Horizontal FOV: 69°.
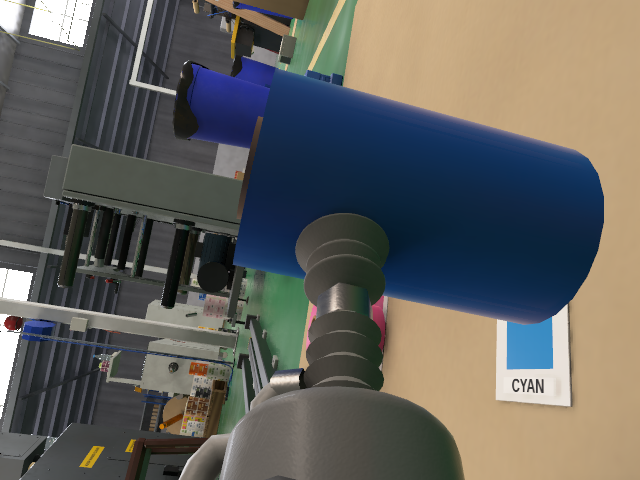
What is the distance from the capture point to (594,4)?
0.299 metres

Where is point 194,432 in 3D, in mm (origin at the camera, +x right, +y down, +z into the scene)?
(-1108, 1700, 4120)

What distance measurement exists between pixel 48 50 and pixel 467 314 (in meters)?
12.440

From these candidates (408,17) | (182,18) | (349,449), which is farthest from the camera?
(182,18)

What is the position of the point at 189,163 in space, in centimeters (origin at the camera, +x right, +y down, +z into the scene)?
(-394.8, -231.4, 1411.7)

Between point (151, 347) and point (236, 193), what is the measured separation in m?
3.710

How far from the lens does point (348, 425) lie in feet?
0.212

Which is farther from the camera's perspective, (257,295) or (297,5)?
(297,5)

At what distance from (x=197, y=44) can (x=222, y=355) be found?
455.12 inches

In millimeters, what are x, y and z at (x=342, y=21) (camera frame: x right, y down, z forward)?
(71, -688, 1468)

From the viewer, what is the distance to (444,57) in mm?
537

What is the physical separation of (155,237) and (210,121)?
1130.1 centimetres

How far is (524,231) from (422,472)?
81 mm

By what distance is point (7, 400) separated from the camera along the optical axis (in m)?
10.063

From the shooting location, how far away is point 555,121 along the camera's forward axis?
315 millimetres

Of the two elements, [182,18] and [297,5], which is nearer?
[297,5]

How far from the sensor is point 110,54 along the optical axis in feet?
36.751

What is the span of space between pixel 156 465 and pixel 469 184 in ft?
11.170

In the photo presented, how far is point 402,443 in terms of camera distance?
0.064 metres

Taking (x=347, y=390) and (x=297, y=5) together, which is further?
(x=297, y=5)

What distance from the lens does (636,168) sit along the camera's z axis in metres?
0.241

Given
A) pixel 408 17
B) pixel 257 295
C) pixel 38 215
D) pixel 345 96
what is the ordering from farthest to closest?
pixel 38 215 > pixel 257 295 > pixel 408 17 > pixel 345 96

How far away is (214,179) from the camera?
8.162ft
